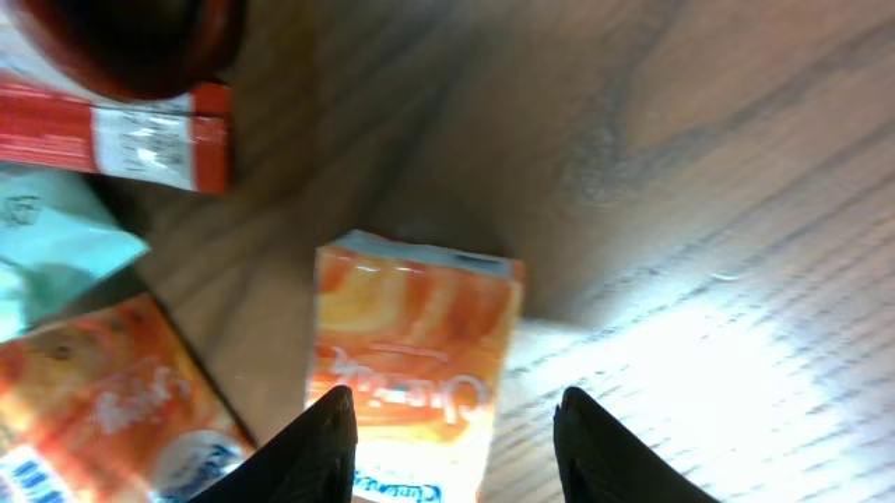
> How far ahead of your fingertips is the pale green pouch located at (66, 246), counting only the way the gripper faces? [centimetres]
5.5 cm
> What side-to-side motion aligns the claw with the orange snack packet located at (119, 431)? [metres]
0.095 m left
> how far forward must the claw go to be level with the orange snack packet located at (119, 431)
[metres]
0.023 m
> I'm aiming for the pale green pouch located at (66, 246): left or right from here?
left
